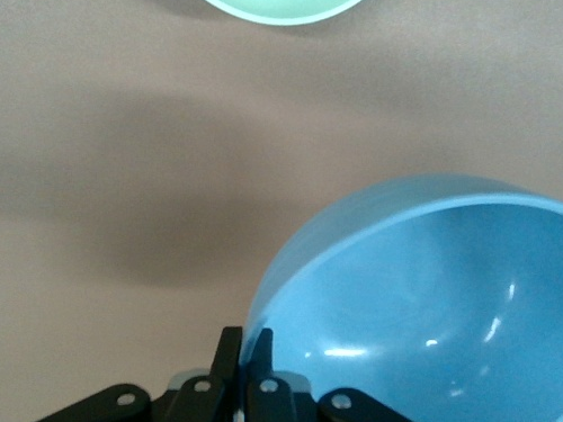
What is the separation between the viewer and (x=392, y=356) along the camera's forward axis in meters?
0.20

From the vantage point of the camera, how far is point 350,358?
0.658 ft

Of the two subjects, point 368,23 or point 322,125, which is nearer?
point 368,23

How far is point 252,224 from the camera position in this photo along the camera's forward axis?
0.31m

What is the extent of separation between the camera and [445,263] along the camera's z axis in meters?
0.19

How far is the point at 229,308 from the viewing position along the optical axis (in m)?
0.34

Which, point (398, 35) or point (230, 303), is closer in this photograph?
point (398, 35)

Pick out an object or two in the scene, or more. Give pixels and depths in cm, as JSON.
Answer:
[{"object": "blue bowl", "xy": [452, 313], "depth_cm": 19.6}]

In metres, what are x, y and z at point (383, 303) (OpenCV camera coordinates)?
(0.046, 0.042, 0.198)

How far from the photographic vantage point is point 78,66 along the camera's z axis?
0.807ft

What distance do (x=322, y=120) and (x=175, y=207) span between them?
114mm

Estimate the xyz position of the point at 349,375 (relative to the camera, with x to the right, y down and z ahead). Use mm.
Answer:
(31, 74, 198)

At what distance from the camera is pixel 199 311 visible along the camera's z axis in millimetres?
332

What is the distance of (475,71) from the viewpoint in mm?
292

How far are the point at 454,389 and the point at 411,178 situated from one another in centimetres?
10.1

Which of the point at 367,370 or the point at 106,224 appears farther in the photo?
the point at 106,224

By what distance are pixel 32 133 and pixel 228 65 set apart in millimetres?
124

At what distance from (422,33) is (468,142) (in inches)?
3.43
